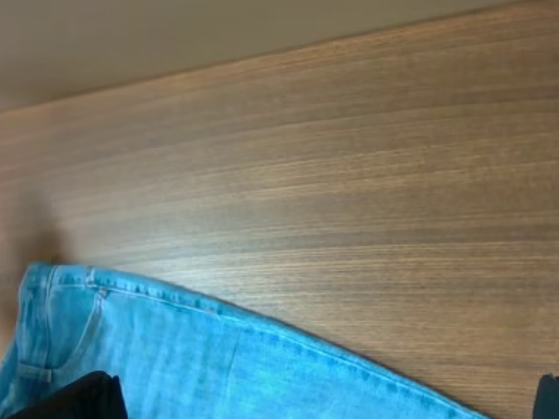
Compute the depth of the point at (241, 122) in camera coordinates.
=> It's roughly 0.529 m from the lens.
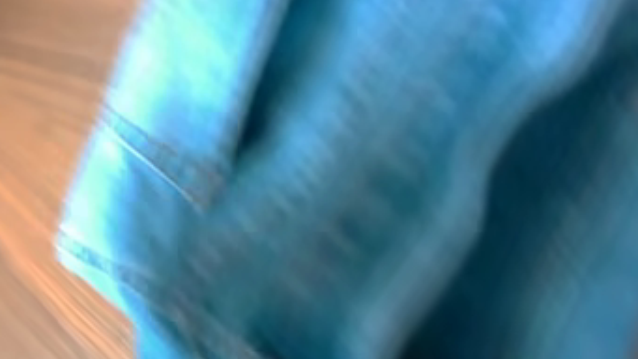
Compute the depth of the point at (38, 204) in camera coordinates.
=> It's roughly 0.383 m from the lens.
